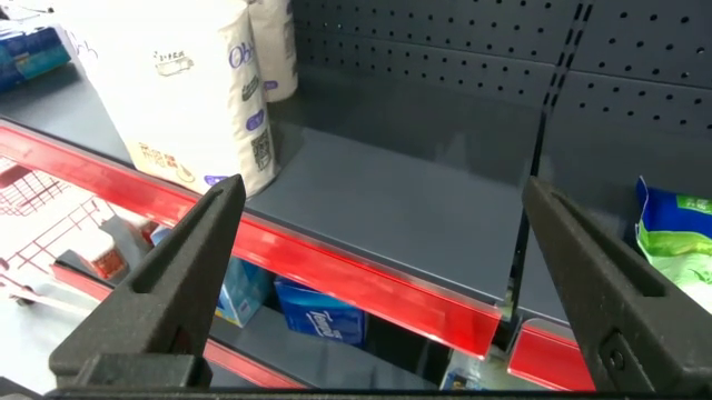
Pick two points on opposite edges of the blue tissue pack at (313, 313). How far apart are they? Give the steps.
True span ≈ 14.2 cm
Opposite edges: (279, 300), (364, 334)
Apparent span = √((364 − 279)² + (334 − 300)²) = 92 px
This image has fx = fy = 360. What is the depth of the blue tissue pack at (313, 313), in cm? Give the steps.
Distance = focal length × true span ÷ apparent span = 360 × 14.2 ÷ 92 = 55.6 cm
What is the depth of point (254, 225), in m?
0.331
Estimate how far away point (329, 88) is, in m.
0.495
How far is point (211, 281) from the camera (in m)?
0.094
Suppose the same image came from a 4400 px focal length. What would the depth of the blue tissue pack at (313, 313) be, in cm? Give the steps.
Distance = focal length × true span ÷ apparent span = 4400 × 14.2 ÷ 92 = 679.1 cm
